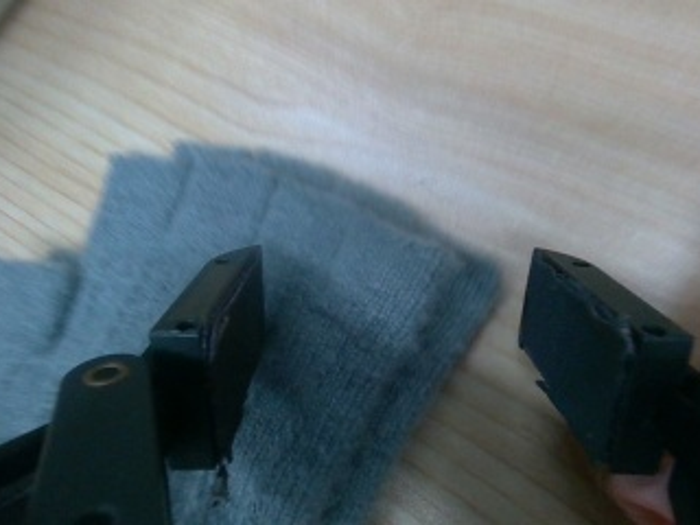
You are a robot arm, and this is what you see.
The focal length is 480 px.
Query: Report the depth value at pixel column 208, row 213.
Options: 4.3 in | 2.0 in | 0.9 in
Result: 4.3 in
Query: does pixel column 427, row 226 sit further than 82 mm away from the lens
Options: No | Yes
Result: Yes
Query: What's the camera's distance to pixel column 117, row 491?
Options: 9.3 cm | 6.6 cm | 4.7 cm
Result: 4.7 cm
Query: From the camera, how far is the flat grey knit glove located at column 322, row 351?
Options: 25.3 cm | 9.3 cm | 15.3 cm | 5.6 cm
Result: 9.3 cm
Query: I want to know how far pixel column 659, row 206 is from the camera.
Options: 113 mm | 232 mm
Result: 113 mm
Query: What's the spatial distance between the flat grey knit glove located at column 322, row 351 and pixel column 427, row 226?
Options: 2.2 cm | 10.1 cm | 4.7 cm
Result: 4.7 cm
